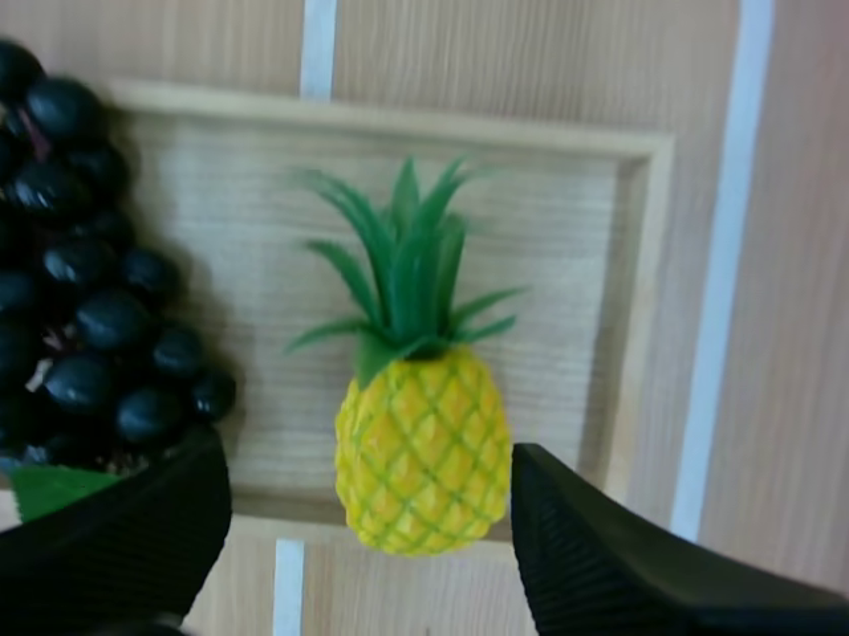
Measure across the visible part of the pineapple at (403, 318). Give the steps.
Physical size ≈ 12.4 cm
Edge pixels: (395, 552), (410, 159)
Size in pixels = sqrt((410 - 395)^2 + (552 - 159)^2) = 393 px
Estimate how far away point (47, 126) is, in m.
0.16
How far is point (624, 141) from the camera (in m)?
0.17
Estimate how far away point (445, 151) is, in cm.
18.7
